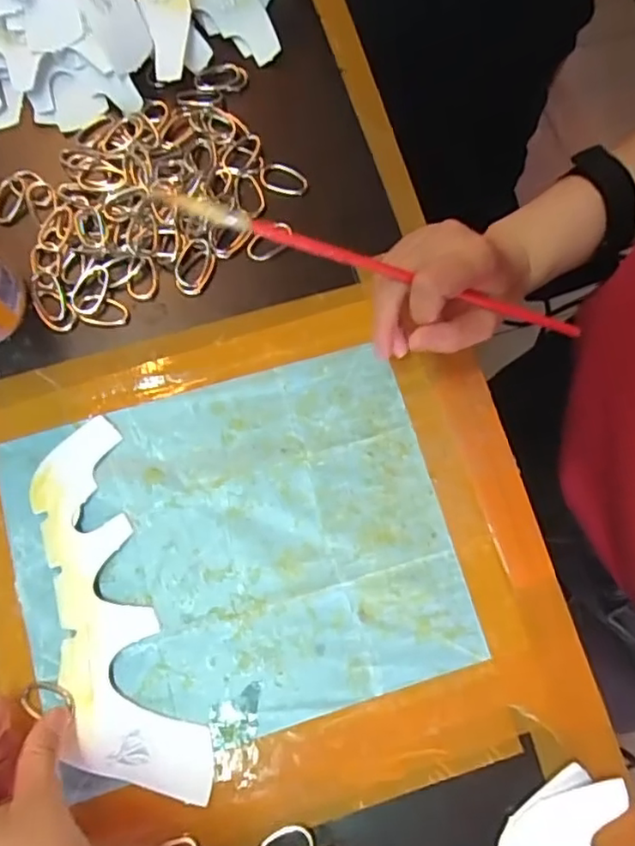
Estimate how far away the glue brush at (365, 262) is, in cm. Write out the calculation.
Opposite edges: (151, 192), (579, 336)
Actual span parallel to the image plane ≈ 24.2 cm
Apparent span = √((579 − 151)² + (336 − 192)²) = 452 px
Focal length ≈ 600 px
Depth = focal length × actual span ÷ apparent span = 600 × 24.2 ÷ 452 = 32.1 cm
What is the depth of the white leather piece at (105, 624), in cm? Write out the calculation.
Opposite edges: (95, 417), (149, 791)
Actual span parallel to the image plane ≈ 21.7 cm
Apparent span = √((149 − 95)² + (791 − 417)²) = 378 px
Depth = focal length × actual span ÷ apparent span = 600 × 21.7 ÷ 378 = 34.4 cm
